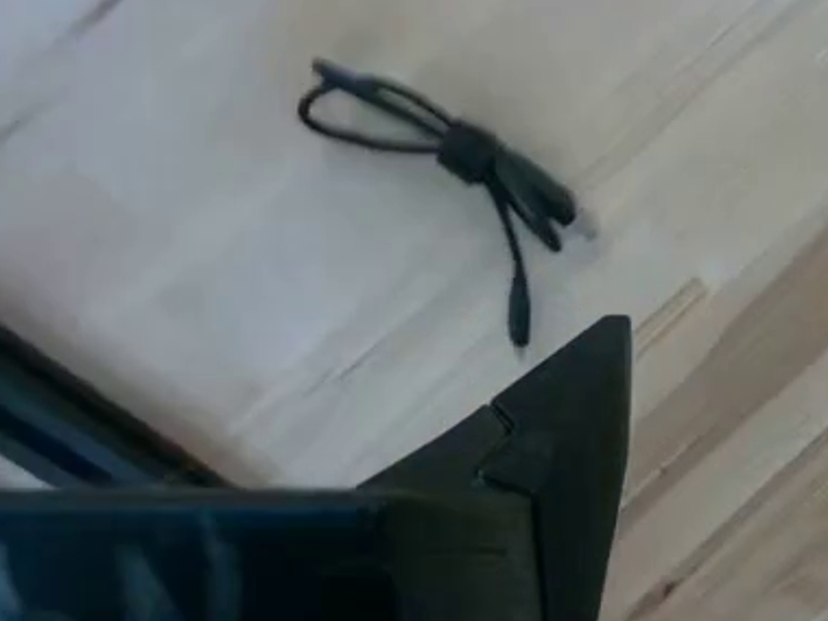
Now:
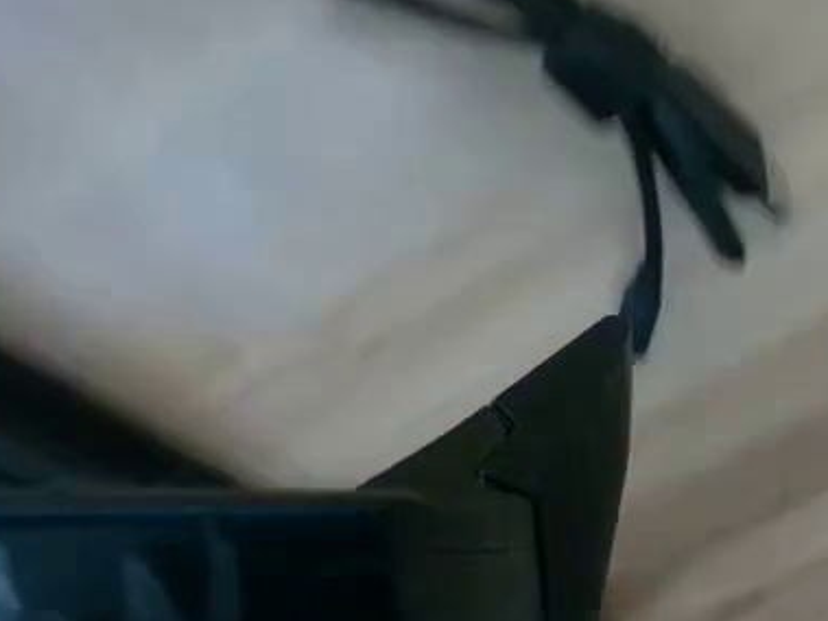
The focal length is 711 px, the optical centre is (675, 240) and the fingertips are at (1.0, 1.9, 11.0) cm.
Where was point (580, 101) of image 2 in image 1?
[458, 177]
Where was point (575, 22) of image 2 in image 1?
[449, 132]
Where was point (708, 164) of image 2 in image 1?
[542, 207]
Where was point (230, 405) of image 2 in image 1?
[253, 431]
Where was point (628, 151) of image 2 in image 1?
[492, 206]
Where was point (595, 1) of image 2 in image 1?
[459, 119]
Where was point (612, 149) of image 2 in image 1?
[481, 205]
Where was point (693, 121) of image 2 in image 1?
[527, 181]
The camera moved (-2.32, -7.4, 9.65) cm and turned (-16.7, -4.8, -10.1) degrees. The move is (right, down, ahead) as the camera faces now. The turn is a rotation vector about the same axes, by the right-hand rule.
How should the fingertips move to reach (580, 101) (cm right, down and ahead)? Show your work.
Match in image 1: (458, 177)
Lens distortion: small
Without the rotation = (458, 177) rotated by (16.7, 4.8, 10.1) degrees = (541, -74)
Disparity in y = -74 - 101 = -175 px
Pixels from centre = -74 - 240 = -314 px
Depth = (focal length * move down - pixels from centre * move ahead) / disparity = (711 * (-7.4) - (-314) * 9.65) / (-175) = (-5261.4 - (-3030.1)) / (-175) = -2231.3 / (-175) = 12.8 cm
Right of the camera = (x - centre x) * depth / focal length = (580 - 675) * 12.8 / 711 = -1.7 cm
Down from the camera = (y - centre y) * depth / focal length = (101 - 240) * 12.8 / 711 = -2.5 cm
From the fingertips = (right, down, depth) - fingertips = (-1.7, -2.5, 12.8) - (1.0, 1.9, 11.0) = (-2.7, -4.4, 1.8) cm
Would closing now pinch that exact spot? no
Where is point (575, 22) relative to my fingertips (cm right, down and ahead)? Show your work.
Match in image 1: (449, 132)
Lens distortion: small
Without the rotation = (449, 132) rotated by (16.7, 4.8, 10.1) degrees = (537, -128)
Disparity in y = -128 - 22 = -150 px
Pixels from centre = -128 - 240 = -368 px
Depth = (focal length * move down - pixels from centre * move ahead) / disparity = (711 * (-7.4) - (-368) * 9.65) / (-150) = (-5261.4 - (-3551.2)) / (-150) = -1710.2 / (-150) = 11.4 cm
Right of the camera = (x - centre x) * depth / focal length = (575 - 675) * 11.4 / 711 = -1.6 cm
Down from the camera = (y - centre y) * depth / focal length = (22 - 240) * 11.4 / 711 = -3.5 cm
From the fingertips = (right, down, depth) - fingertips = (-1.6, -3.5, 11.4) - (1.0, 1.9, 11.0) = (-2.6, -5.4, 0.4) cm
Would closing now pinch that exact spot? no
